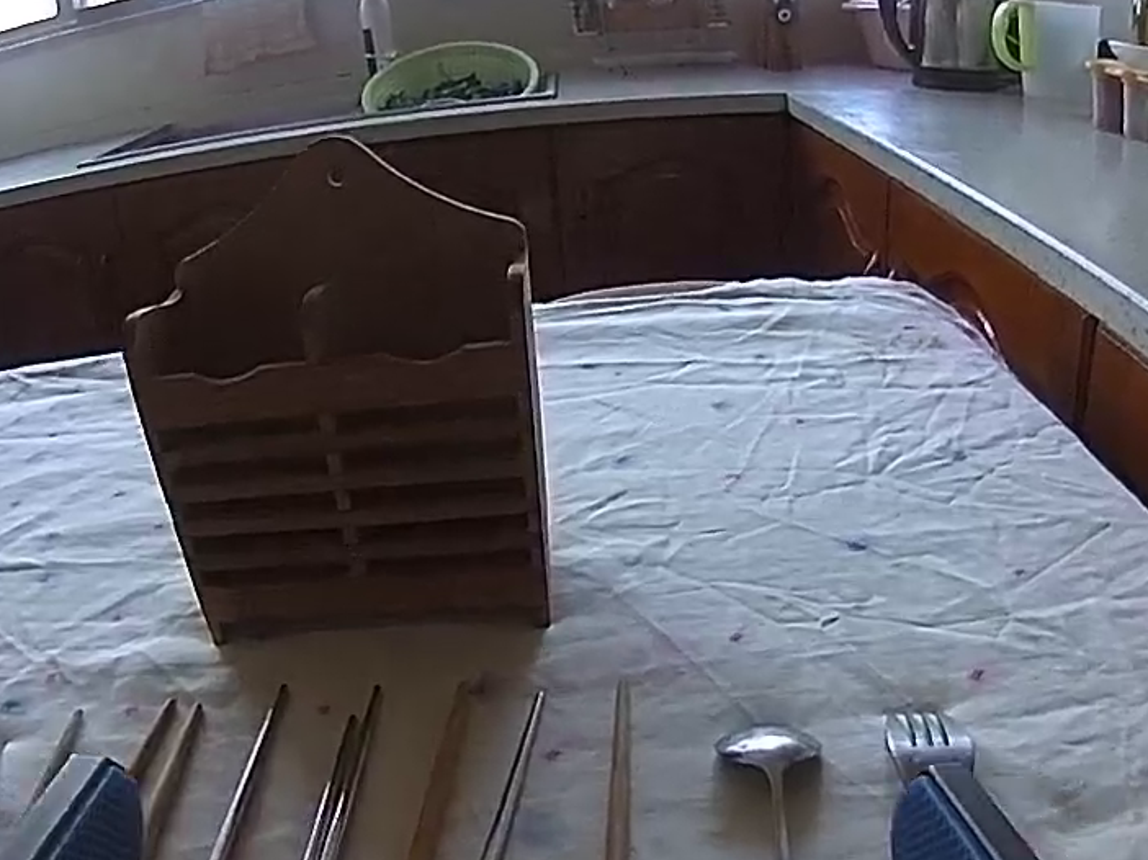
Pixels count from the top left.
<question>Looking at a transparency of this image from its reverse side, is the wooden utensil holder at pixel (345, 443) to the left or right?</question>
<answer>right</answer>
<question>Does moving the white floral cloth at pixel (818, 510) to the image centre require decreasing its x-coordinate?</question>
<answer>yes</answer>
